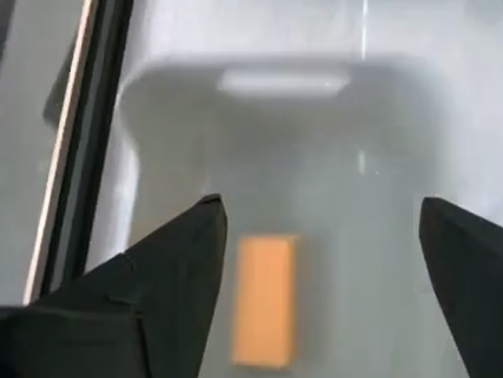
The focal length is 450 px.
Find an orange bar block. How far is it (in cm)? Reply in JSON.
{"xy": [267, 277], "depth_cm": 23.0}
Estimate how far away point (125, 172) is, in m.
0.282
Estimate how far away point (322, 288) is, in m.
0.238
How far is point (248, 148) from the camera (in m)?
0.266
